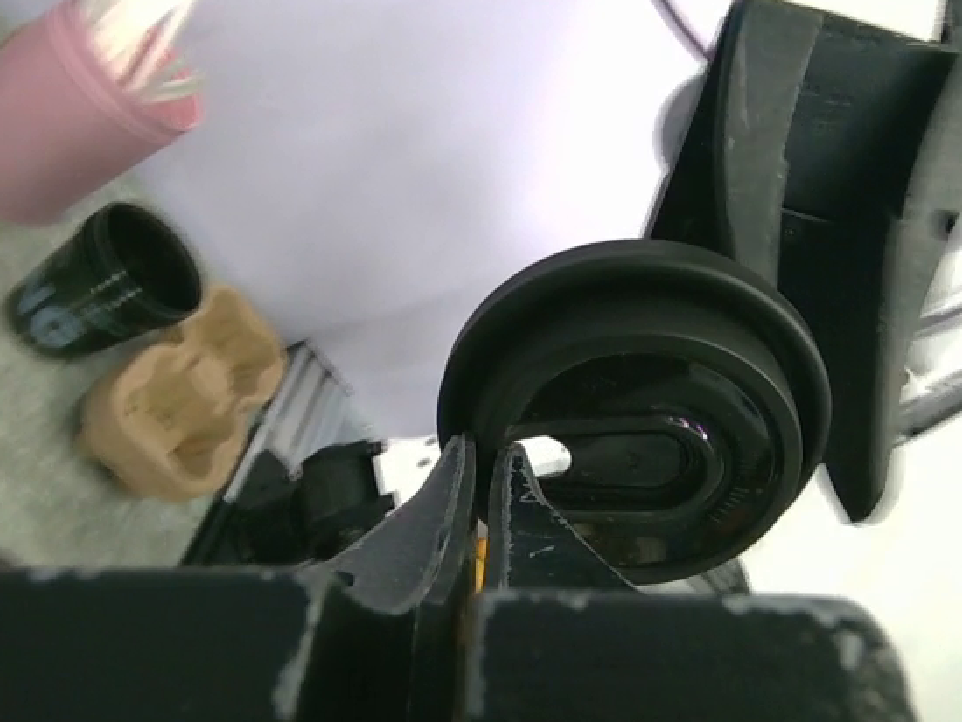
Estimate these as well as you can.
**Question:** If the two vertical halves of the frame changed places, would the pink tumbler be found to the left of the centre line?
**Answer:** No.

**Question:** After spinning the image a full circle, would the black cup lie right or left of centre?
**Answer:** Left.

**Question:** If the photo is cropped starting at the upper edge, would the black cup be removed before the pink tumbler?
**Answer:** No.

**Question:** Scanning upward from the bottom edge of the image, which of the black cup or the pink tumbler do you hit first?
**Answer:** The black cup.

